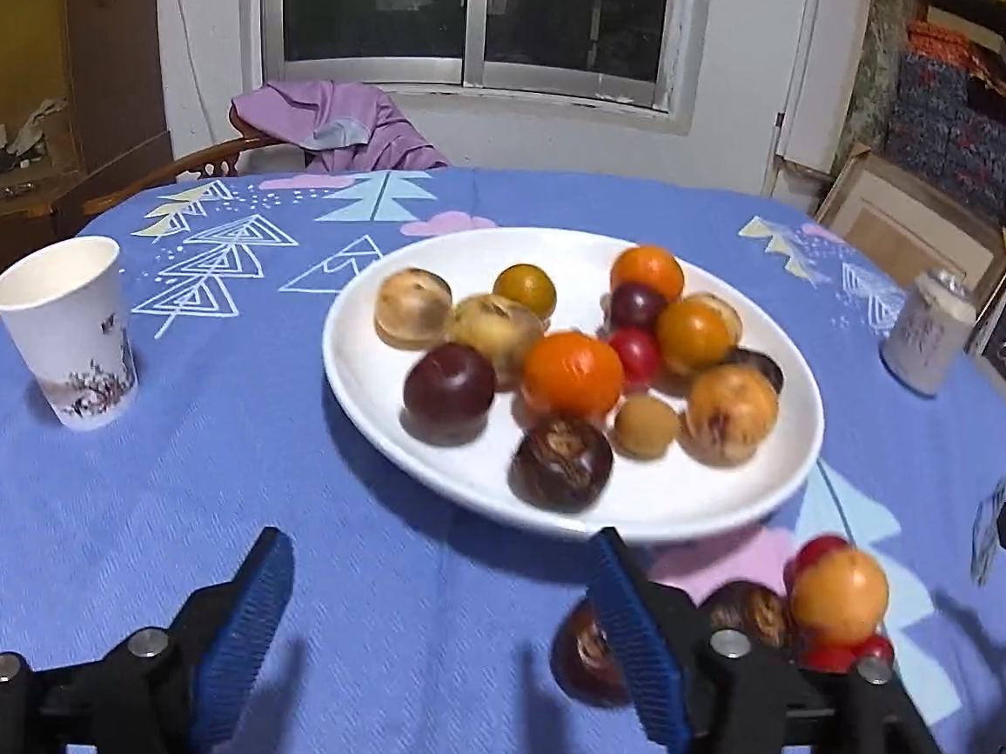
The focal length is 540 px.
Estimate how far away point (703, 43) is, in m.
1.031
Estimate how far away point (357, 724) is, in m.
0.147
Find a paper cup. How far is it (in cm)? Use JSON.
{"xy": [62, 307], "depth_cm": 19.0}
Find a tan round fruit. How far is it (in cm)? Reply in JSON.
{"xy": [647, 424], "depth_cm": 21.6}
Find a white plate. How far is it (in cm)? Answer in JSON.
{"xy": [671, 499], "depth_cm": 21.2}
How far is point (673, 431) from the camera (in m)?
0.218
